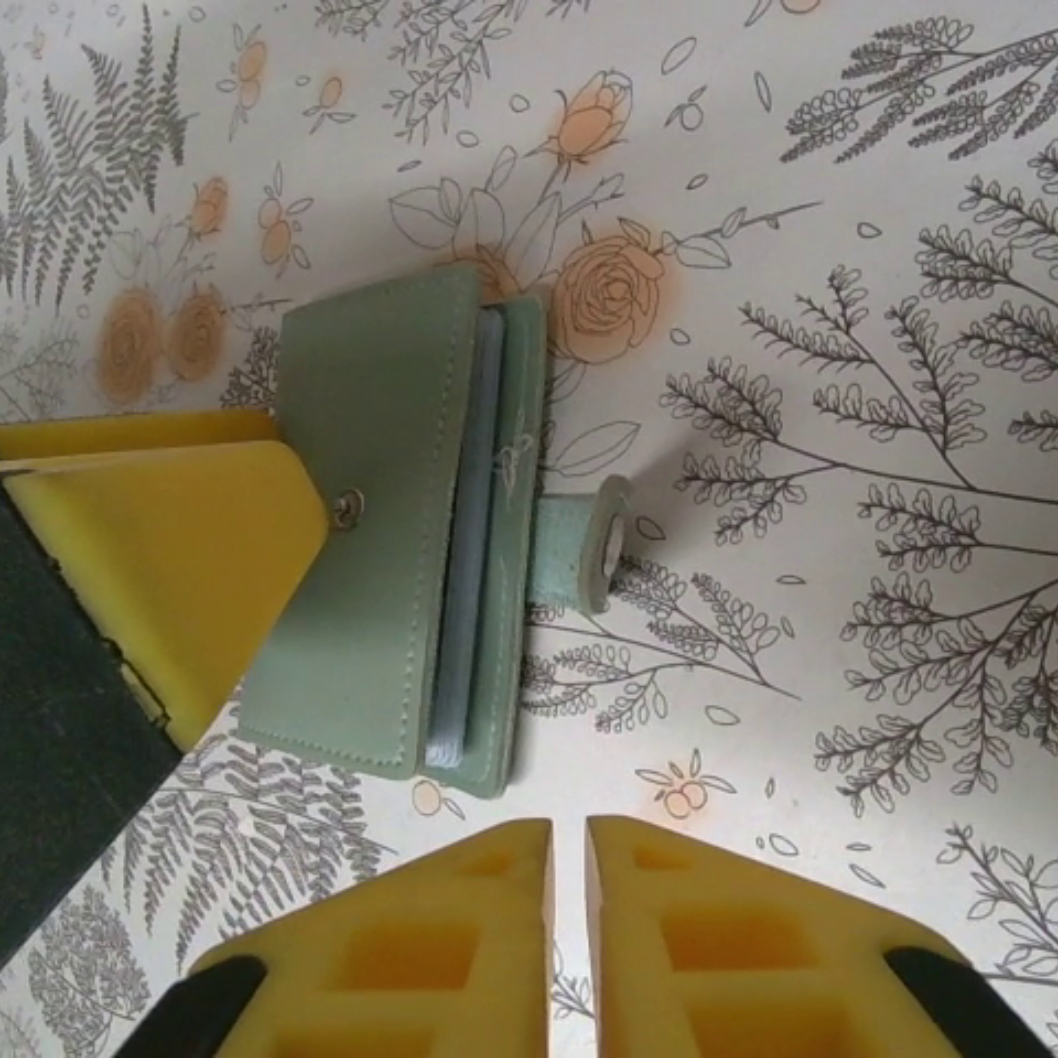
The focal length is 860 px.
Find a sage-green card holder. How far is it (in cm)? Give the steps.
Location: (380, 358)
Endpoints: (371, 772), (427, 273)
Size in pixels = sqrt((427 - 371)**2 + (772 - 273)**2) = 502 px
Physical size ~ 10.4 cm
Depth = focal length * physical size / size in pixels = 860 * 10.4 / 502 = 17.8 cm
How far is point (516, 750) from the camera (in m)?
0.18
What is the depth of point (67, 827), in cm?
9.2
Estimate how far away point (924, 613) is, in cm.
13.5
